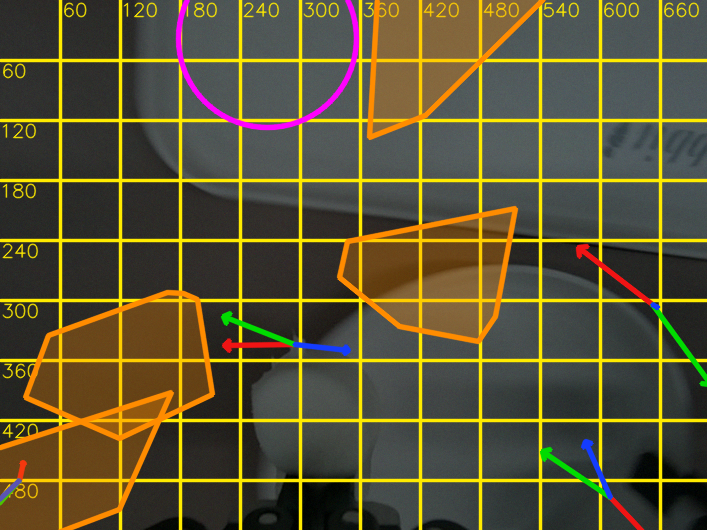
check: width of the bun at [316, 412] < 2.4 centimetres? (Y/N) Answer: N
